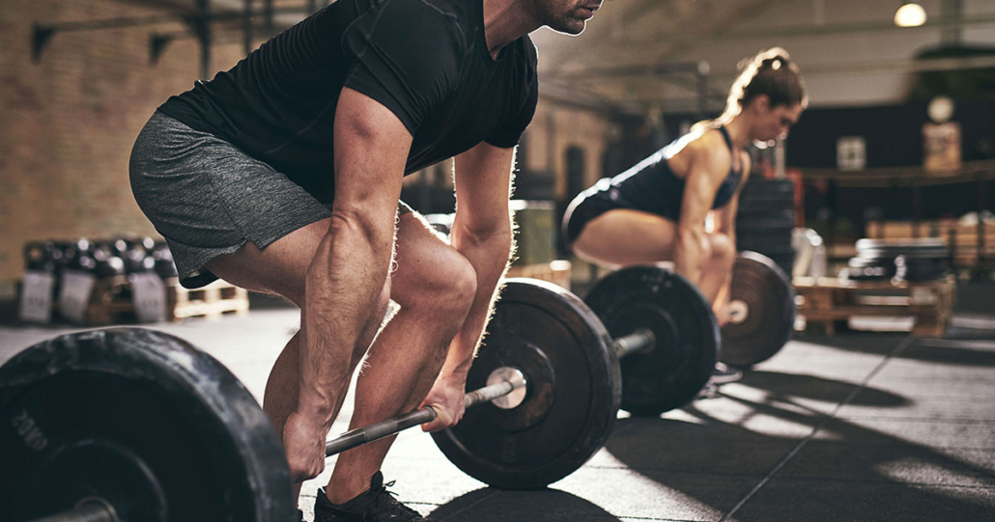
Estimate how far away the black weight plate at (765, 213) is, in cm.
464.5
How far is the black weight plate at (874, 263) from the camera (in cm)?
482.8
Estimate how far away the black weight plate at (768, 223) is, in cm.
461.7
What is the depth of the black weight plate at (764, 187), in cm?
470.3
